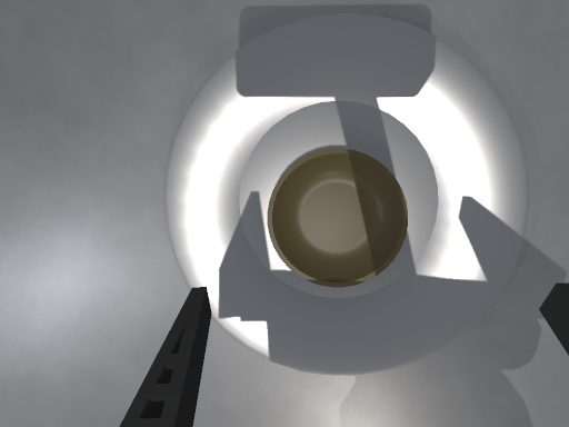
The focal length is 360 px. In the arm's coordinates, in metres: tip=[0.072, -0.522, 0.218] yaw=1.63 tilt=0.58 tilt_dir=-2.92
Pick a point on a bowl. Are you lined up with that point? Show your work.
Bowl: at (337, 217)
Going straight down, the gripper lands at: (348, 237)
Offset right in the picture ≈ -0.007 m
Offset up in the picture ≈ 0.013 m
Picture right, in the arm's axes = (cos(yaw), sin(yaw)) = (cos(1.63), sin(1.63)) = (-0.059, 0.998)
Picture up, in the arm's axes = (-sin(yaw), cos(yaw)) = (-0.998, -0.059)
Move = offset right · picture right + offset up · picture up = -0.007 · (-0.059, 0.998) + 0.013 · (-0.998, -0.059) = (-0.013, -0.008) m
New position = tip + move = (0.072, -0.522) + (-0.013, -0.008) = (0.059, -0.530) m
Length of the move = √((-0.013)² + (-0.008)²) = 0.015 m
Lined up (within 0.02 m)? 0.015 < 0.02, so yes
